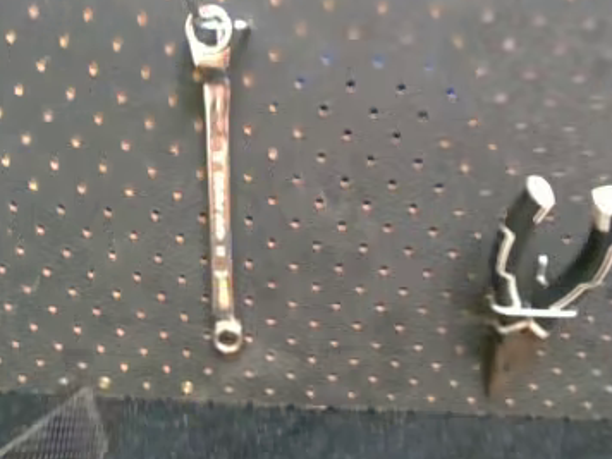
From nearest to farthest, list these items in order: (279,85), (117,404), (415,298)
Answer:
1. (279,85)
2. (415,298)
3. (117,404)

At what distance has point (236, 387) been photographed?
0.371 m

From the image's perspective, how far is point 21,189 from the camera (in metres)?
0.325

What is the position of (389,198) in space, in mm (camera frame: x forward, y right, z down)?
(309, 47, -17)

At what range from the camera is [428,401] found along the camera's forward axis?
1.189 feet

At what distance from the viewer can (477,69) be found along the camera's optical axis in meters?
0.276

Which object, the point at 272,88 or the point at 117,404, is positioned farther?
the point at 117,404

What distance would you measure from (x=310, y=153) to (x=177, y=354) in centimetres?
15.8

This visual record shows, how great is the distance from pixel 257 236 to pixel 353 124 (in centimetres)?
8.6

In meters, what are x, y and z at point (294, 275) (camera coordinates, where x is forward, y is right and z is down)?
(0.334, -0.006, 0.027)

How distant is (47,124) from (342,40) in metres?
0.164

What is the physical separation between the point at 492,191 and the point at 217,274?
0.164 metres

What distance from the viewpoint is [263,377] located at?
1.200 ft

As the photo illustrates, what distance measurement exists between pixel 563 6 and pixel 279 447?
0.294 metres

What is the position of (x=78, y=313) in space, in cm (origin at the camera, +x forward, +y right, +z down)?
(35.6, -13.8, 5.1)

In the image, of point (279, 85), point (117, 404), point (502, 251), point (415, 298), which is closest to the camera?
point (502, 251)

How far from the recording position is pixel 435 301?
33.2cm

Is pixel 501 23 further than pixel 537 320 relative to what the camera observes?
No

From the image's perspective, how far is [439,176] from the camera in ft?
0.985

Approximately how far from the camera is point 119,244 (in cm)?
33.4

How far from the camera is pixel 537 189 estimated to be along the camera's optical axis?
0.819ft

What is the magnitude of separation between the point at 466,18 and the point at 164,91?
0.523 ft
